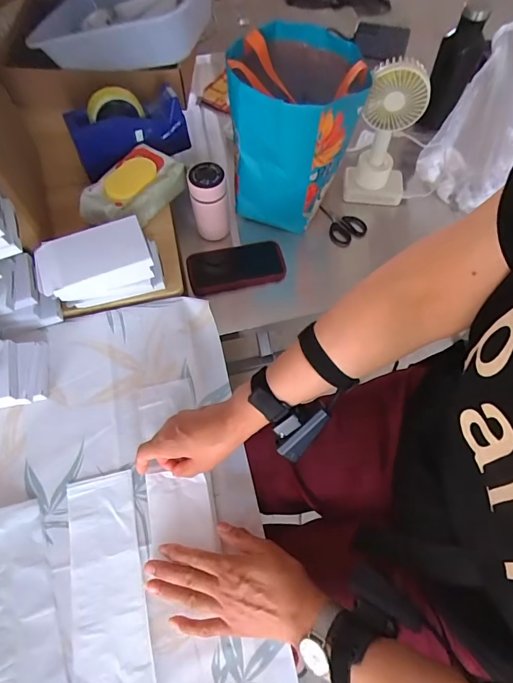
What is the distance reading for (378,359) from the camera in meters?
0.390

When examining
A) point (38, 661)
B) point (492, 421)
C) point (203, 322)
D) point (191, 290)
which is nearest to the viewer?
point (492, 421)

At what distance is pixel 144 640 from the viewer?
1.470 feet

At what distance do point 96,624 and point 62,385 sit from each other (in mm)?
307

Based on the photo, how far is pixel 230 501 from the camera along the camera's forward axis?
513 millimetres

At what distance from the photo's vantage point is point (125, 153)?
2.491 ft

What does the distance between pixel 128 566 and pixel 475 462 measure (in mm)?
406

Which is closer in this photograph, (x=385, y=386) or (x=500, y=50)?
(x=385, y=386)

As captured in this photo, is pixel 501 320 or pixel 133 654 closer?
pixel 501 320

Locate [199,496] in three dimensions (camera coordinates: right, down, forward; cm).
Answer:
(-7.1, 19.6, 50.7)

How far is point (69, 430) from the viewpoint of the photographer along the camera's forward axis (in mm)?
560

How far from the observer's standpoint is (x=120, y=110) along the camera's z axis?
723mm

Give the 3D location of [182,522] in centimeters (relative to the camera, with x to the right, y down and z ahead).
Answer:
(-9.1, 22.2, 49.4)

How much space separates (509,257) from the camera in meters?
0.278

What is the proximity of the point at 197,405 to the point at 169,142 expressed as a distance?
538 mm

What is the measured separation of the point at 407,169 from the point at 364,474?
0.710m

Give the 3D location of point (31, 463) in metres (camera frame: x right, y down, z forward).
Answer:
(-0.300, 0.162, 0.536)

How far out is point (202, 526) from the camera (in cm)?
49.4

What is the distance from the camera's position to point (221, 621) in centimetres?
43.0

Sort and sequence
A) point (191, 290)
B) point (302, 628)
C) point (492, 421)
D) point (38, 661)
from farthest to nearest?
point (191, 290), point (38, 661), point (302, 628), point (492, 421)

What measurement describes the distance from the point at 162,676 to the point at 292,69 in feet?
2.957

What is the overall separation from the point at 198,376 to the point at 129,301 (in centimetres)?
18.2

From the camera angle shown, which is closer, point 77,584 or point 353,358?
point 353,358
